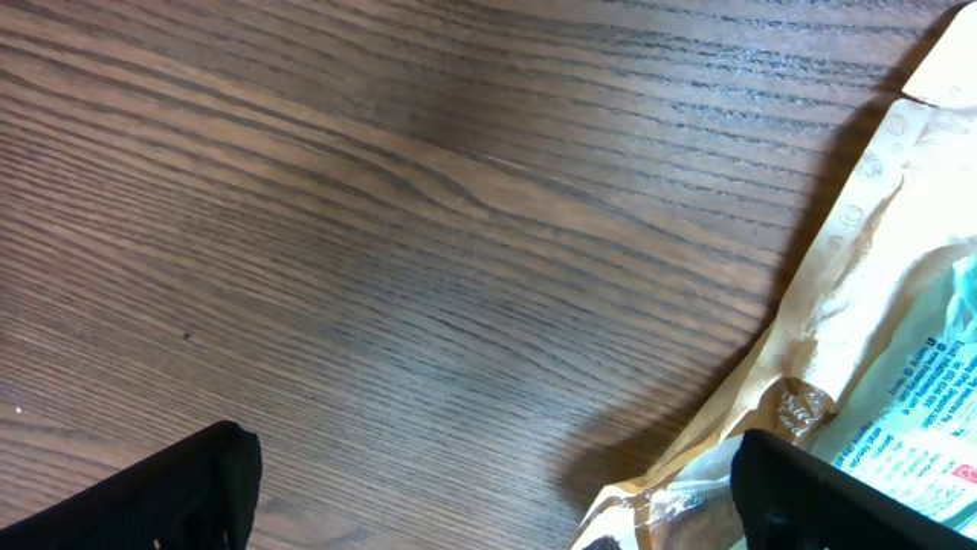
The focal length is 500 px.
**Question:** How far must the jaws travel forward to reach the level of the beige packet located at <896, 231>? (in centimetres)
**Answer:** 4.9

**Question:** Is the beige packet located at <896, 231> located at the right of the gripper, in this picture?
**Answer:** Yep.

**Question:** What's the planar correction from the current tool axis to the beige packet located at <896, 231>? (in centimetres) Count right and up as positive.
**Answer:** [10.6, 2.7]

